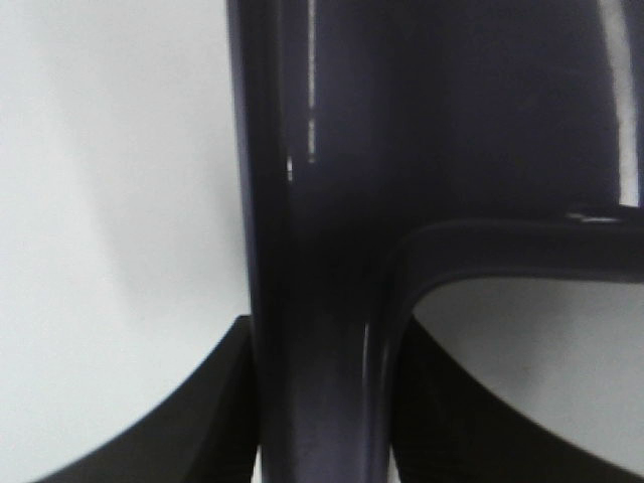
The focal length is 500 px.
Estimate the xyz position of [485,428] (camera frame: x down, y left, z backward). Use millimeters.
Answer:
(31, -25, -75)

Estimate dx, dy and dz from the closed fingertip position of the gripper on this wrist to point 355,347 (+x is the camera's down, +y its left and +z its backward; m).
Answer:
(0.001, -0.009, -0.006)

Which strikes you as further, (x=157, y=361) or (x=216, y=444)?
(x=157, y=361)

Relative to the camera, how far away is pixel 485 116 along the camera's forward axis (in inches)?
4.34

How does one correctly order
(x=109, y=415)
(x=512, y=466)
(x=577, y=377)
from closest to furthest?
(x=512, y=466) → (x=577, y=377) → (x=109, y=415)

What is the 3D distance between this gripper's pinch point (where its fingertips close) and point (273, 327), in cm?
1.3

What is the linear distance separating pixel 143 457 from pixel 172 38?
0.320 ft

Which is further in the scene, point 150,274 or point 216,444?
point 150,274

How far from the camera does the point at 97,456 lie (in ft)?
0.209

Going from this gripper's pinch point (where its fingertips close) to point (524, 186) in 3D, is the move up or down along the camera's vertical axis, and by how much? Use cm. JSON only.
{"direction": "up", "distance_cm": 3.9}

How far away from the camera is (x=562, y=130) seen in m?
0.111

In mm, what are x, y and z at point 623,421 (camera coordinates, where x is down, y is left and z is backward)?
(57, -85, -141)

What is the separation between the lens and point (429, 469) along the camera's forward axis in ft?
0.291

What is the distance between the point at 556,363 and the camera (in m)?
0.138

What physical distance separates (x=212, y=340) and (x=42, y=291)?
5.9 centimetres

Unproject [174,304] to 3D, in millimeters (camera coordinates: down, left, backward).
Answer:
(27, 46, -157)

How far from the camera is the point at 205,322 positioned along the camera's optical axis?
0.157 m

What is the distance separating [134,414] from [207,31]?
0.135 metres

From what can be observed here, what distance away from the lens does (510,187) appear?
0.115m

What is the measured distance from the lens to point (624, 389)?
137 mm

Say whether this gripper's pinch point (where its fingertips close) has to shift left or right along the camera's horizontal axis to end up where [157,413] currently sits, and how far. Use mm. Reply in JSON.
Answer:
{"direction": "left", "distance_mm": 25}

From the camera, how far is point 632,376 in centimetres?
13.5

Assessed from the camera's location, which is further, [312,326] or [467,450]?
[312,326]

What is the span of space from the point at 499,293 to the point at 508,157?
37mm

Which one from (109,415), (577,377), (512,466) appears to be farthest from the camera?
(109,415)

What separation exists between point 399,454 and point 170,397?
2.08 inches
